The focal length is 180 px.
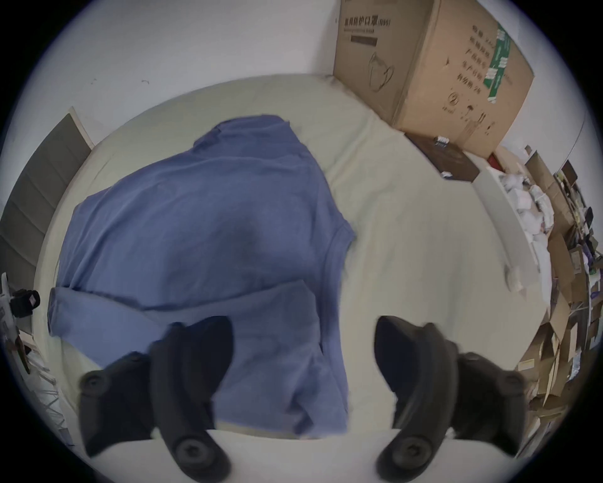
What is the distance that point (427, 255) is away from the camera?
0.649ft

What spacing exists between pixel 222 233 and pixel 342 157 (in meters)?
0.219

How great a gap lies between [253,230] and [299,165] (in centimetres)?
11.7

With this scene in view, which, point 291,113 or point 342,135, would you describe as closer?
point 342,135

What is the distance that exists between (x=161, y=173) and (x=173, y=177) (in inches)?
1.77

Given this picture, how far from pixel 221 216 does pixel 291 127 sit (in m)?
0.237

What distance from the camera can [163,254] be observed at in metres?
0.186

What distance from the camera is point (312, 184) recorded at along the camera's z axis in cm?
23.2

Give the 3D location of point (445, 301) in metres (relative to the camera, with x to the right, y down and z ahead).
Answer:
(0.184, 0.076, 0.170)

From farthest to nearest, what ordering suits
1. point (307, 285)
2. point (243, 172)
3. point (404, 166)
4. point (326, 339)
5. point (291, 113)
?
point (291, 113) > point (404, 166) > point (243, 172) > point (307, 285) > point (326, 339)

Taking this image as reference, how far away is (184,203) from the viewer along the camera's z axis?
8.72 inches

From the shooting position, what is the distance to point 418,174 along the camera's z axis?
0.269 m

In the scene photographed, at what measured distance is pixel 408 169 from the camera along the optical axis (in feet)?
0.894

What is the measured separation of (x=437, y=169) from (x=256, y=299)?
0.409m

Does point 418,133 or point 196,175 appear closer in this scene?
point 196,175

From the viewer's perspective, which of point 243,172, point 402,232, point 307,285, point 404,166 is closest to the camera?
point 307,285

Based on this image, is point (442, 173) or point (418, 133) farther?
point (418, 133)

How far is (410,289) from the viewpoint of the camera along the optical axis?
7.02 inches

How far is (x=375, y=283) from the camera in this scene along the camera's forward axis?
0.593ft

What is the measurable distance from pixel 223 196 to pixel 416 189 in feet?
0.986

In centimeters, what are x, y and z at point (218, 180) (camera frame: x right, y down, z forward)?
(-12.4, -9.1, 23.9)

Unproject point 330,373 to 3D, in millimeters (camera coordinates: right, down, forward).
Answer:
(27, 123, 137)

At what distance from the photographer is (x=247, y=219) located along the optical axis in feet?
0.691
